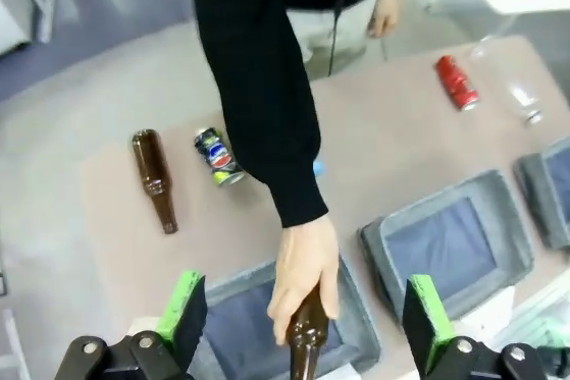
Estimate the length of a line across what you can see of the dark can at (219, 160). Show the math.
Real size ≈ 11.4 cm
Opposite edges: (200, 129), (232, 182)
Size in pixels = √((232 - 200)² + (182 - 129)²) = 62 px
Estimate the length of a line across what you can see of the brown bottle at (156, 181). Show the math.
Real size ≈ 5.1 cm
Opposite edges: (143, 185), (171, 178)
Size in pixels = √((171 - 143)² + (185 - 178)²) = 29 px
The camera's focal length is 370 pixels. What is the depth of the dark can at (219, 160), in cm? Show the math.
Depth = focal length × real size / size in pixels = 370 × 11.4 / 62 = 68.0 cm
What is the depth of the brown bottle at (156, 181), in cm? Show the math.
Depth = focal length × real size / size in pixels = 370 × 5.1 / 29 = 65.1 cm
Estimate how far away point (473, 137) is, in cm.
72.6
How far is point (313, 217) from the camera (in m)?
0.421
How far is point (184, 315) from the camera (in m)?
0.121
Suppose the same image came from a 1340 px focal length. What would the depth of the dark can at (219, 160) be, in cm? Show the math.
Depth = focal length × real size / size in pixels = 1340 × 11.4 / 62 = 246.4 cm
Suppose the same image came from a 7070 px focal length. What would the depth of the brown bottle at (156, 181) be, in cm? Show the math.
Depth = focal length × real size / size in pixels = 7070 × 5.1 / 29 = 1243.3 cm
